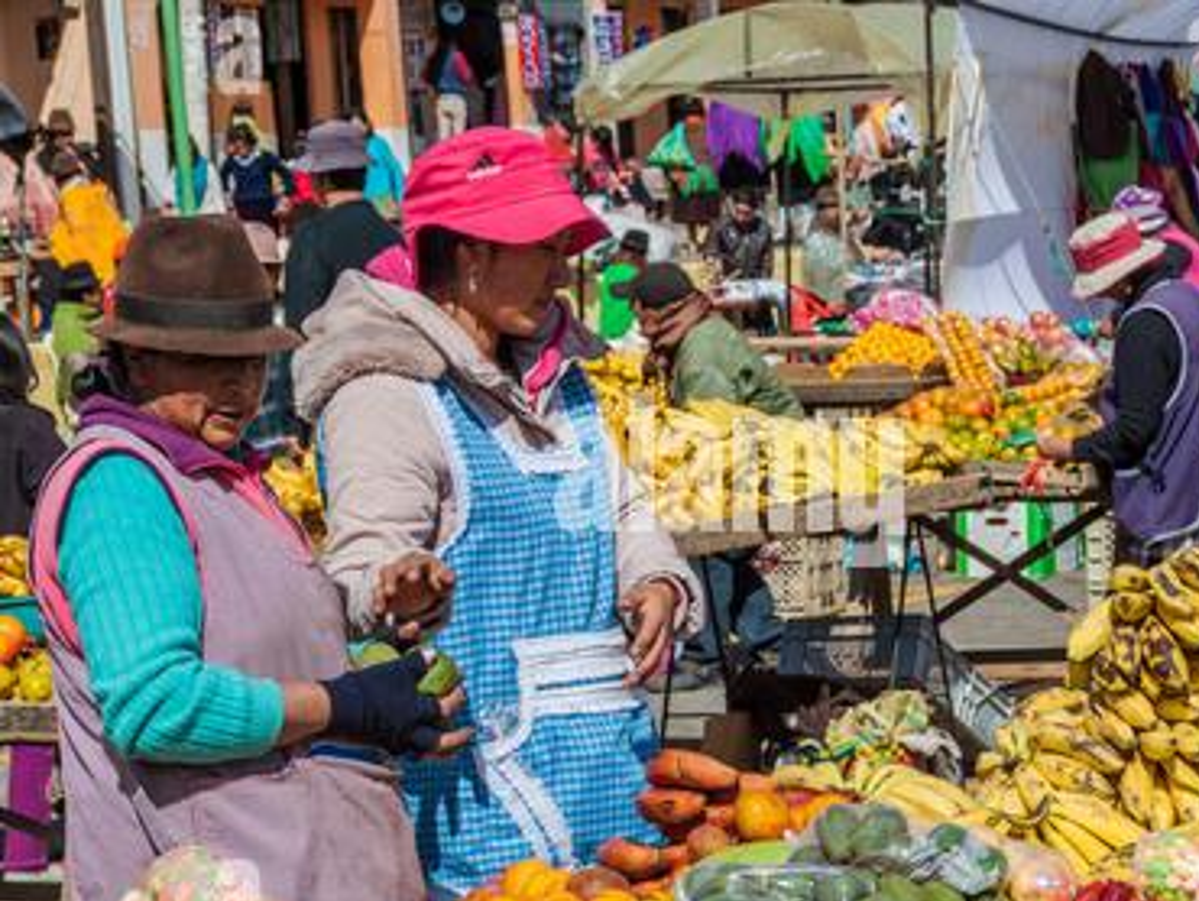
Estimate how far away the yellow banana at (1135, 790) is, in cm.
538.1
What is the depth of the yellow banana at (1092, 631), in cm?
580.1
